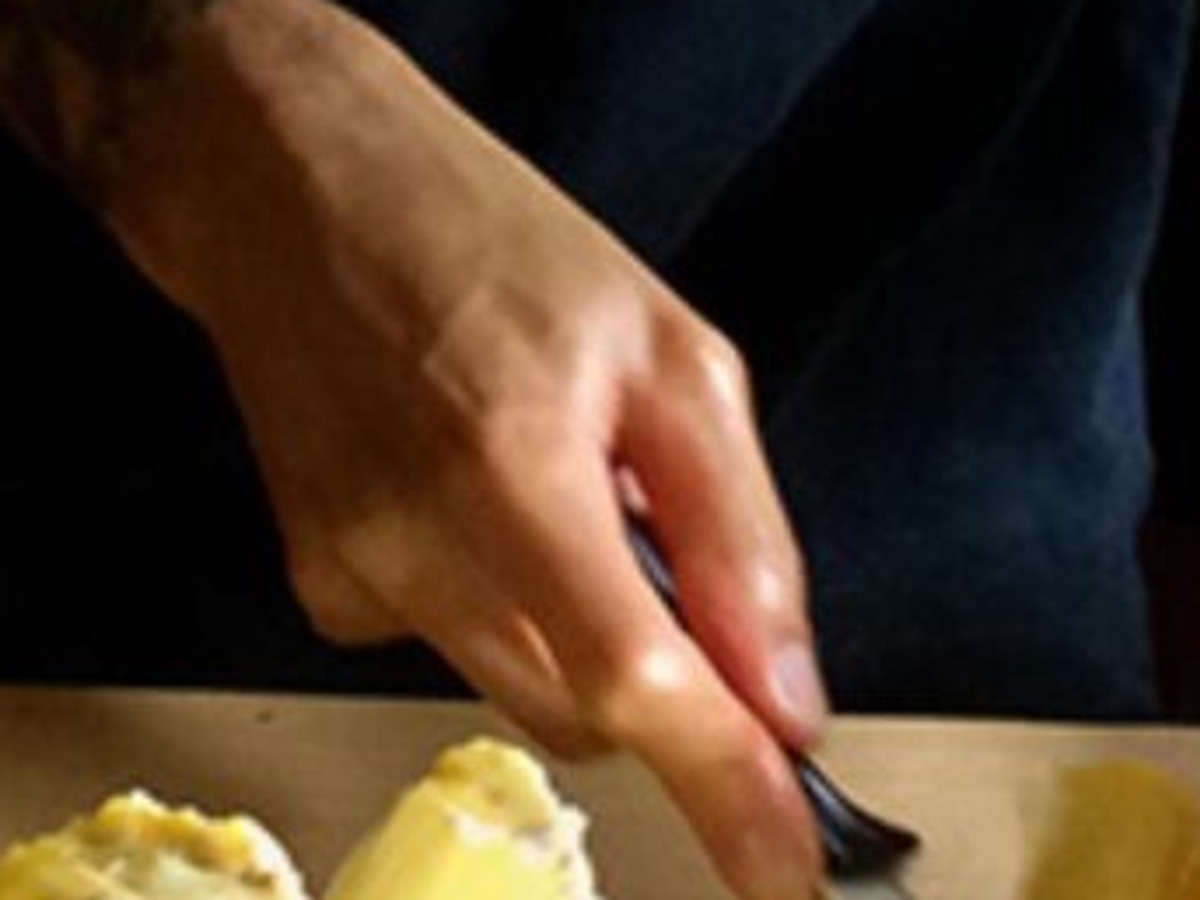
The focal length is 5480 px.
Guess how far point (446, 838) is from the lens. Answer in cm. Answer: 88.9 cm.
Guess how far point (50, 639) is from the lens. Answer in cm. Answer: 115.0 cm.
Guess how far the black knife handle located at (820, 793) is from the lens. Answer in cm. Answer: 90.1 cm.
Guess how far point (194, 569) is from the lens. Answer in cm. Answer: 114.6 cm.
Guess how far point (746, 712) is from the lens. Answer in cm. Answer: 89.1 cm.
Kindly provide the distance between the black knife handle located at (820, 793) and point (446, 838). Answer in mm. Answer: 62 mm.
